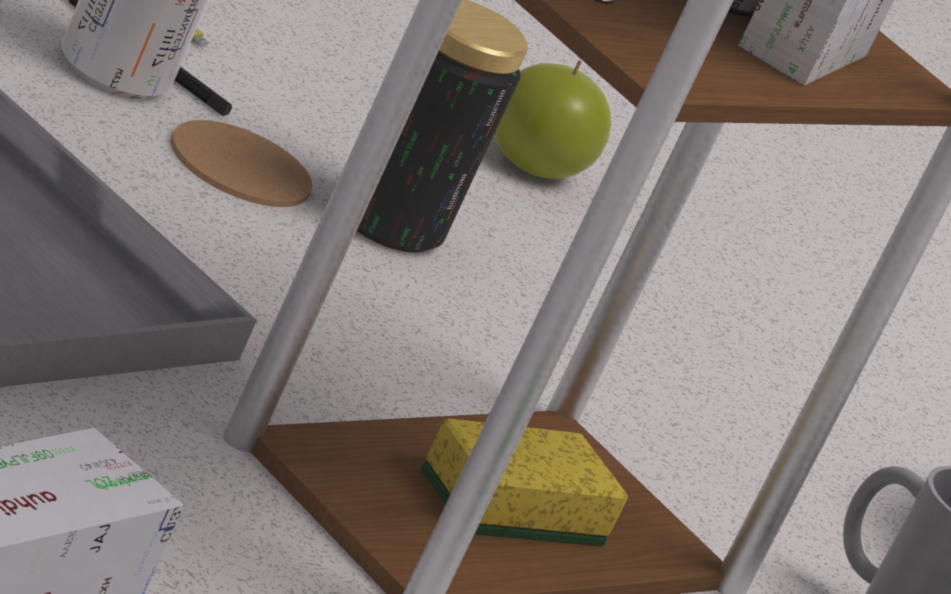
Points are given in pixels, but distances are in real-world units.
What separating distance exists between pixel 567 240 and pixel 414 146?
7.21 inches

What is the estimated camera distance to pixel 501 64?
8.302 feet

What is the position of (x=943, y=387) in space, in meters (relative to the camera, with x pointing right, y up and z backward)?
(0.292, -0.056, -2.735)

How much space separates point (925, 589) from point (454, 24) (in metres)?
0.445

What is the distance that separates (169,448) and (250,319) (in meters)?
0.129

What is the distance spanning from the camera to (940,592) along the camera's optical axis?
2347 mm

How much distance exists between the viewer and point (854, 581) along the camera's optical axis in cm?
245.0

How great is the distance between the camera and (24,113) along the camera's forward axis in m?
2.471

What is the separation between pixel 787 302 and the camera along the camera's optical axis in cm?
274.9

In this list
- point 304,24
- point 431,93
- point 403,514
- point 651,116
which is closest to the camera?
point 651,116

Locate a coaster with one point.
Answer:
[241,163]

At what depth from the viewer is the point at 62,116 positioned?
255.3 cm

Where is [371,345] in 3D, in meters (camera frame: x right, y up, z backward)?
(-0.059, -0.027, -2.459)

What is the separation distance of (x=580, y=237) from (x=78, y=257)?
15.56 inches

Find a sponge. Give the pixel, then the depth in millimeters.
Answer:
(535,485), 2293 millimeters

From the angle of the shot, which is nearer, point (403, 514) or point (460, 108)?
point (403, 514)

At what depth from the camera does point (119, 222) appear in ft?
7.958

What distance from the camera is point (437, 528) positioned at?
218.3cm

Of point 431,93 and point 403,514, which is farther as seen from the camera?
point 431,93
